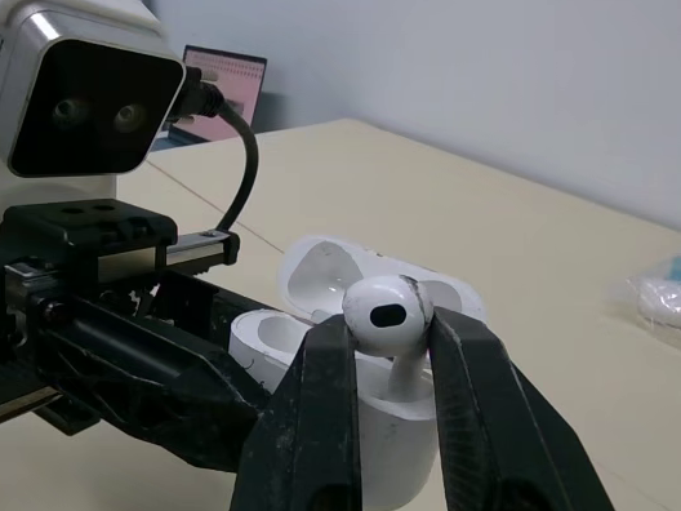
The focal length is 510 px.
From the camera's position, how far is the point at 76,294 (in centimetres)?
12.1

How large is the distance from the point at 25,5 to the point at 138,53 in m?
0.023

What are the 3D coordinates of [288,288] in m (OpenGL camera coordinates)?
(-0.013, -0.008, -0.125)

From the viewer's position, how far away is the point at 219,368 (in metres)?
0.097

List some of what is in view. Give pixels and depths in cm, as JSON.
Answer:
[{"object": "white earbud case", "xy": [388, 449], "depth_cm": 9.6}]

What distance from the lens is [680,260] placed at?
0.426 m

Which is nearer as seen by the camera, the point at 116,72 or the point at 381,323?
the point at 381,323

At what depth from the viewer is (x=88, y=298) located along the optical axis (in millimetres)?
126

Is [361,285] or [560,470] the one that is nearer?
[560,470]

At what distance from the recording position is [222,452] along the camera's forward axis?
92 mm

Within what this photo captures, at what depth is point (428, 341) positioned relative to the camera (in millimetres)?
93

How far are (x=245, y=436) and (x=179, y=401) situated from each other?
0.047 ft

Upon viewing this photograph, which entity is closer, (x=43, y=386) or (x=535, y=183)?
(x=43, y=386)

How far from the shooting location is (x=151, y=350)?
0.104 m

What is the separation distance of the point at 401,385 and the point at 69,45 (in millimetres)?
100

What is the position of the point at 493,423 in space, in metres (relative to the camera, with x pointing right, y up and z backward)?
(0.019, -0.021, -0.063)

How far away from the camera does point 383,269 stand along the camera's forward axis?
0.415 feet

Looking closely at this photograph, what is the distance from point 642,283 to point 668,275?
0.071ft
